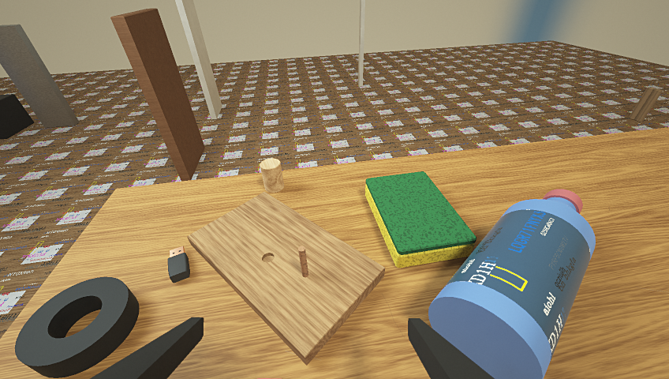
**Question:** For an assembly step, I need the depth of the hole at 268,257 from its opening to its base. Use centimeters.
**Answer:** 0.4 cm

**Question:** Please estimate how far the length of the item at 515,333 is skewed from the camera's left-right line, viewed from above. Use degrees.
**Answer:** 44°

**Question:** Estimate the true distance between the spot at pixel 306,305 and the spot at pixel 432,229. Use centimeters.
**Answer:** 12.9 cm

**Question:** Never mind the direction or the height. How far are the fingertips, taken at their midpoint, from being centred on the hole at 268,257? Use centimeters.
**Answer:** 10.3 cm

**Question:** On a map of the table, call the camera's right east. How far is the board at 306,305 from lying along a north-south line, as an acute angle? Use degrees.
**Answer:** 47°

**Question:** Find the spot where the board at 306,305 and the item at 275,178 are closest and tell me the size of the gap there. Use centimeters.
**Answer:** 1.4 cm

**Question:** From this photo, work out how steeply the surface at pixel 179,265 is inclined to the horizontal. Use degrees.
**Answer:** 1°

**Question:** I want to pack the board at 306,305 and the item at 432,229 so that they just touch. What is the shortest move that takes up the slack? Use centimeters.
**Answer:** 1.5 cm

